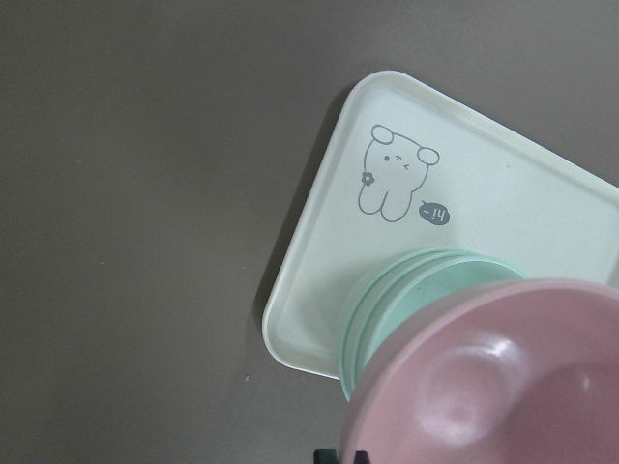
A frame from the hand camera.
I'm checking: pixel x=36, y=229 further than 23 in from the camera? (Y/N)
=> N
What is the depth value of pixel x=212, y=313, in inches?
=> Close to 12.2 in.
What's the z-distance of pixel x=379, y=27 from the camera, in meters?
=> Its depth is about 0.313 m.
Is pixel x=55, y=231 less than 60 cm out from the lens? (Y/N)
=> Y
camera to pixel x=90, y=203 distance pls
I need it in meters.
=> That's 0.276 m.
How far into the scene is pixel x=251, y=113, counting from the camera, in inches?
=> It's about 11.7 in away.
